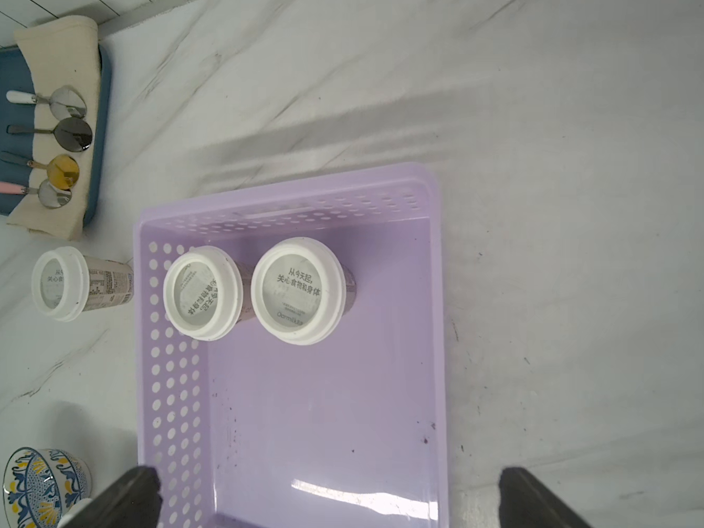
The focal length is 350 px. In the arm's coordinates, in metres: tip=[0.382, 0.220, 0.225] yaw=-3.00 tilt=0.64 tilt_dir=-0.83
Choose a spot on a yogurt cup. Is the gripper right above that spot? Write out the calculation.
Yogurt cup: pixel (301, 283)
Spot straight below the gripper: (429, 365)
Error right in the picture ≈ -0.077 m
Error up in the picture ≈ 0.058 m
Picture right, in the arm's axes = (cos(yaw), sin(yaw)) = (cos(-3.00), sin(-3.00)) = (-0.990, -0.141)
Picture up, in the arm's axes = (-sin(yaw), cos(yaw)) = (0.141, -0.990)
Move = error right * picture right + error up * picture up = -0.077 * (-0.990, -0.141) + 0.058 * (0.141, -0.990) = (0.084, -0.047) m
New position = tip + move = (0.382, 0.220) + (0.084, -0.047) = (0.466, 0.173) m
Distance to move = sqrt(0.084^2 + (-0.047)^2) = 0.096 m
Lined up (within 0.02 m)? 0.096 >= 0.02, so no
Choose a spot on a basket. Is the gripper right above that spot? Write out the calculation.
Basket: pixel (294, 441)
Spot straight below the gripper: (429, 365)
Error right in the picture ≈ -0.124 m
Error up in the picture ≈ -0.075 m
Picture right, in the arm's axes = (cos(yaw), sin(yaw)) = (cos(-3.00), sin(-3.00)) = (-0.990, -0.141)
Picture up, in the arm's axes = (-sin(yaw), cos(yaw)) = (0.141, -0.990)
Move = error right * picture right + error up * picture up = -0.124 * (-0.990, -0.141) + (-0.075) * (0.141, -0.990) = (0.112, 0.092) m
New position = tip + move = (0.382, 0.220) + (0.112, 0.092) = (0.494, 0.312) m
Distance to move = sqrt(0.112^2 + 0.092^2) = 0.145 m
Lined up (within 0.02 m)? 0.145 >= 0.02, so no
